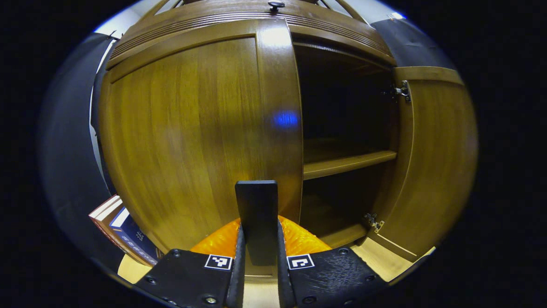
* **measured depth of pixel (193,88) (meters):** 0.100
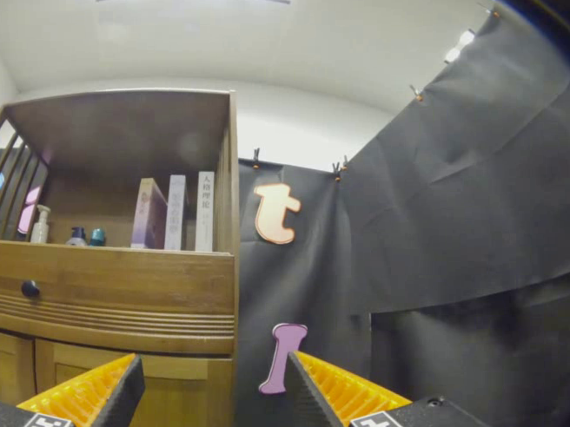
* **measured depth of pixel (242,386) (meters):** 0.723
